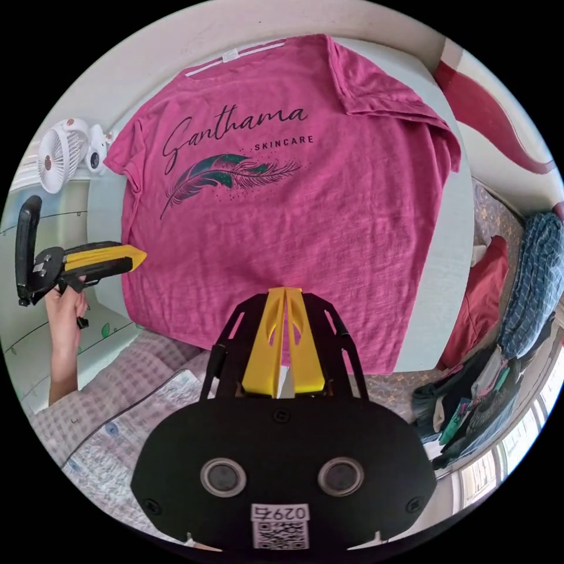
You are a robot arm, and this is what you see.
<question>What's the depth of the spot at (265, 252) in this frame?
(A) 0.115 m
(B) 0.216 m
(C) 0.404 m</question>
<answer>B</answer>
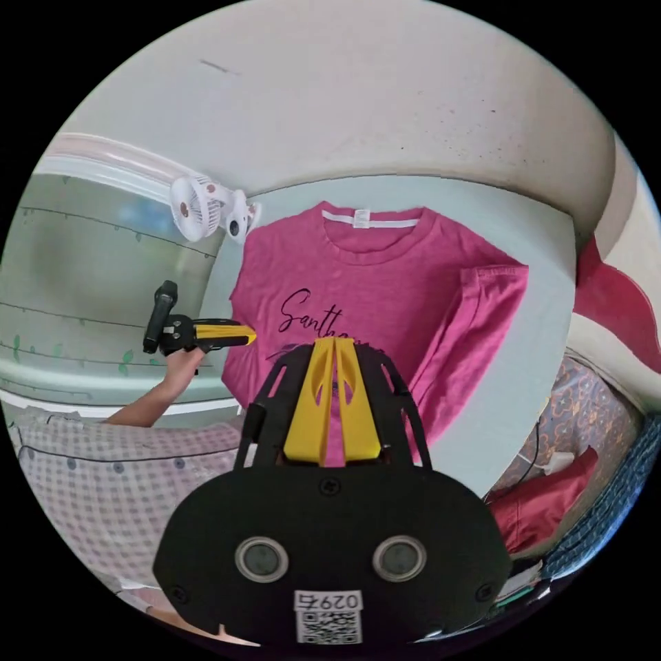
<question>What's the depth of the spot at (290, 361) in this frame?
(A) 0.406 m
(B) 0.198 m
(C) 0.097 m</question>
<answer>C</answer>
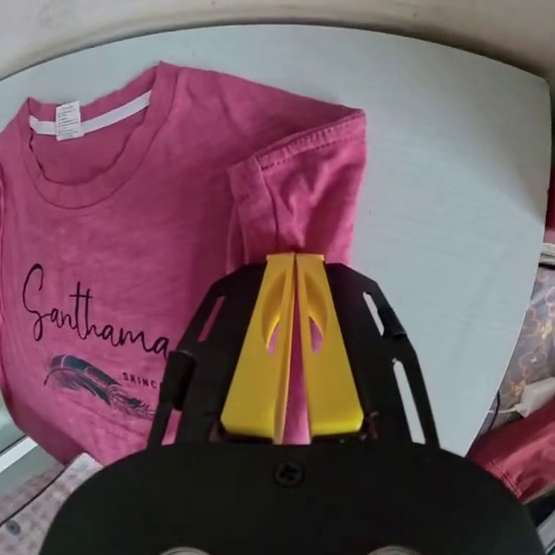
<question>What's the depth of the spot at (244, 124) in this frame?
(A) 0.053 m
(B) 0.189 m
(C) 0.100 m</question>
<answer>B</answer>
